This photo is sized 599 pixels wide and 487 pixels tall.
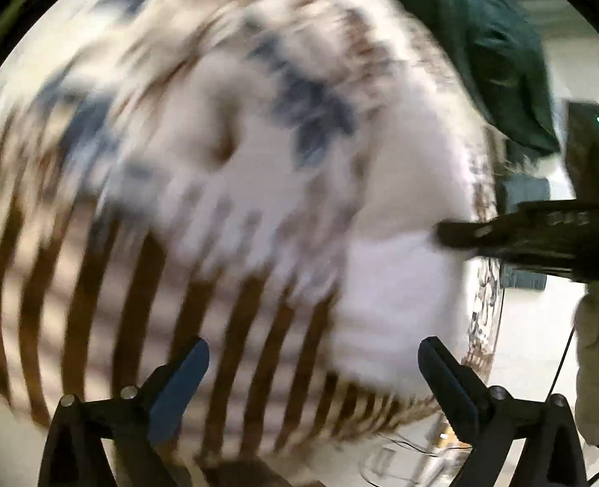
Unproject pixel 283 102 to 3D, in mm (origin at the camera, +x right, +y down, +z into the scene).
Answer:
(-15, -118, 190)

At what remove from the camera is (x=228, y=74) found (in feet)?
0.533

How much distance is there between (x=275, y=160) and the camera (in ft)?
0.608

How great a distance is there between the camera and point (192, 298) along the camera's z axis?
0.148m

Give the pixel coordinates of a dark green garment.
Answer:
[501,63]

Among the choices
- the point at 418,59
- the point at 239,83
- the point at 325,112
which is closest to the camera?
the point at 239,83

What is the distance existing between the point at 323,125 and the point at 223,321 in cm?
18.2

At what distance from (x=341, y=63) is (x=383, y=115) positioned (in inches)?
3.17

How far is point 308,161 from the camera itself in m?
0.203

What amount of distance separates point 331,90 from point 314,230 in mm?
145

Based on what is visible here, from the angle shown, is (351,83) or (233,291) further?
(351,83)

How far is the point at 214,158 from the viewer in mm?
159

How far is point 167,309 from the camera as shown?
5.45 inches

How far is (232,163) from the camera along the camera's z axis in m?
0.166

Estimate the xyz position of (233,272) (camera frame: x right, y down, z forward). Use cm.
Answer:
(-4.4, 1.9, 16.5)

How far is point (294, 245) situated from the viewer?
0.193 meters

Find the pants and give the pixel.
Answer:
(384, 297)

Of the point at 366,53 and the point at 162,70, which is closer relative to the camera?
the point at 162,70

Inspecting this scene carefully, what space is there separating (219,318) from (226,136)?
0.125m
